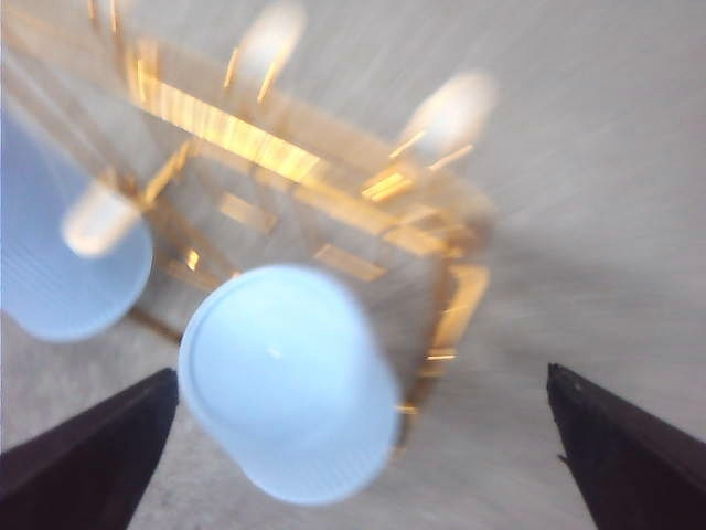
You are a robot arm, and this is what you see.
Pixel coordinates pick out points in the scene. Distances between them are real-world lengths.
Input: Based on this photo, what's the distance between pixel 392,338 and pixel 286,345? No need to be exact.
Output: 16 cm
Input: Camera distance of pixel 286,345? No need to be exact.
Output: 15 cm
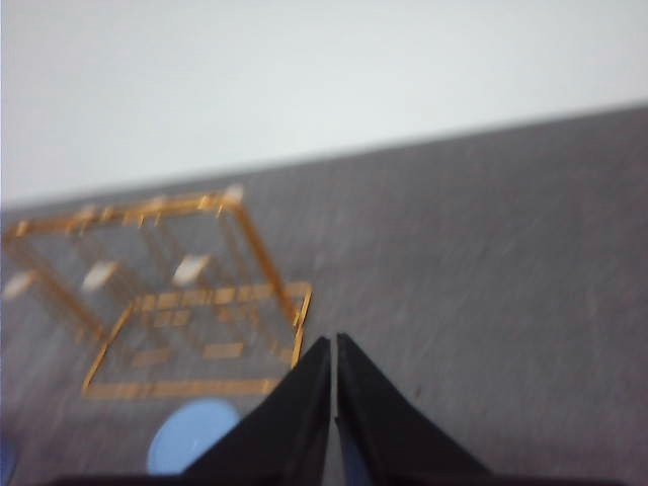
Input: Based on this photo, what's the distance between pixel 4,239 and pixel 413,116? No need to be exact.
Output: 54 cm
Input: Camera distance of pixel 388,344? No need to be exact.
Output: 42 cm
